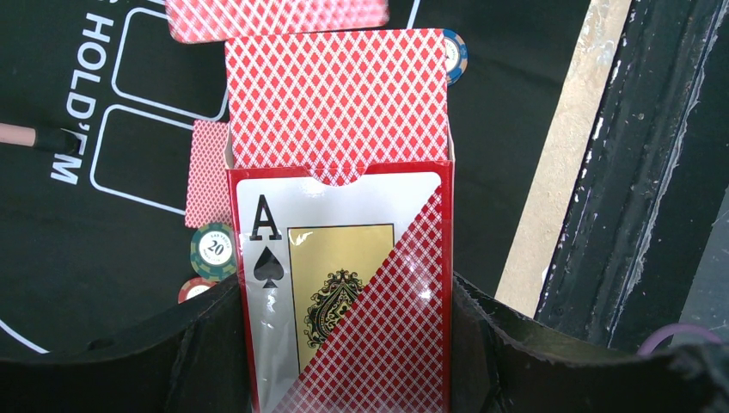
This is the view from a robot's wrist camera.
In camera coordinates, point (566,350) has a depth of 7 cm.
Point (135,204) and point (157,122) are 7 cm apart.
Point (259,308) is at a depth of 10 cm.
